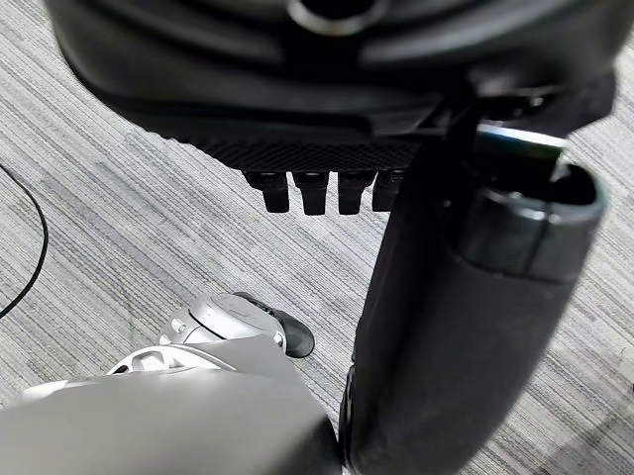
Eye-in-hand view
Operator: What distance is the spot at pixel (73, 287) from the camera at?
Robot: About 565 mm.
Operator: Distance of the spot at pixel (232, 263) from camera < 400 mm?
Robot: No.
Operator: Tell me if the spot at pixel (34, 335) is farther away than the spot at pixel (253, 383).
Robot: Yes.
